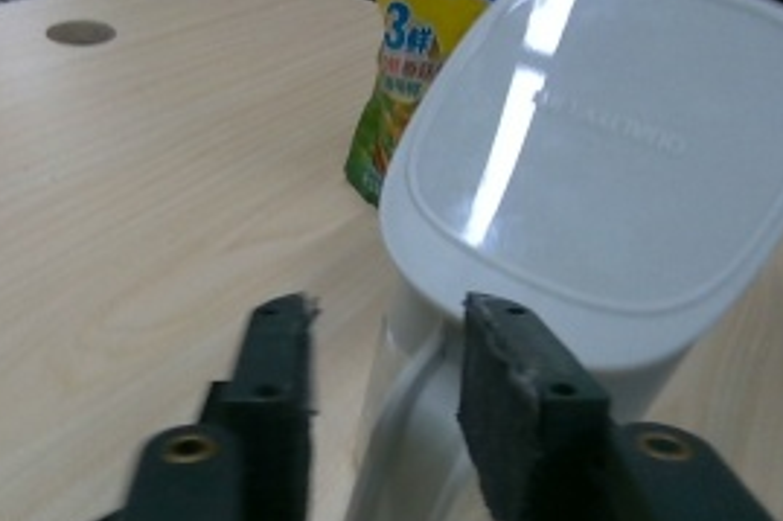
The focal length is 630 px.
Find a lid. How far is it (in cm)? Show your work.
Location: (609, 161)
Edge pixels: (446, 69), (775, 243)
Size in pixels = sqrt((775 - 446)^2 + (243 - 69)^2) = 372 px
Real size: about 7.9 cm
Depth = focal length * real size / size in pixels = 630 * 7.9 / 372 = 13.4 cm
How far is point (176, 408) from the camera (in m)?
0.230
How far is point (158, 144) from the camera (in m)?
0.361
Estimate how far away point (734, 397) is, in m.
0.265
